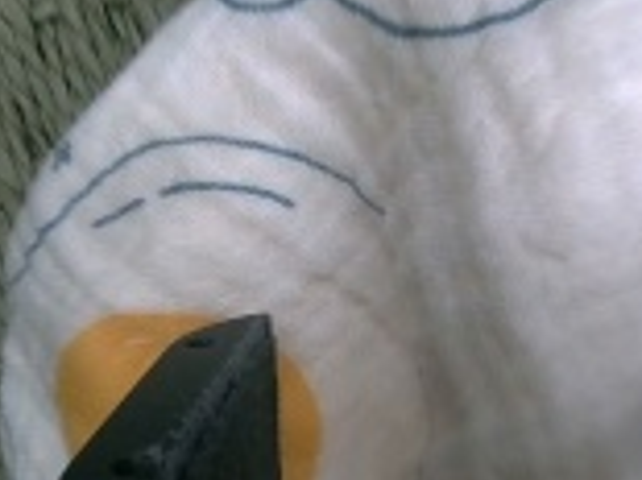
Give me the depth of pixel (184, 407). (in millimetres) Roughly 78 millimetres.
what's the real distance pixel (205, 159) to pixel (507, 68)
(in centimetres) Around 3.6 centimetres, point to point.
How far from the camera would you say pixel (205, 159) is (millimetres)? The camera is 100 millimetres from pixel (205, 159).
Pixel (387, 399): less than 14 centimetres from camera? yes
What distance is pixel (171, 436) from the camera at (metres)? Pixel (171, 436) sits about 0.073 metres away.
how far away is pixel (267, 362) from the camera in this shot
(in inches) Pixel (267, 362) sits about 3.7 inches away.
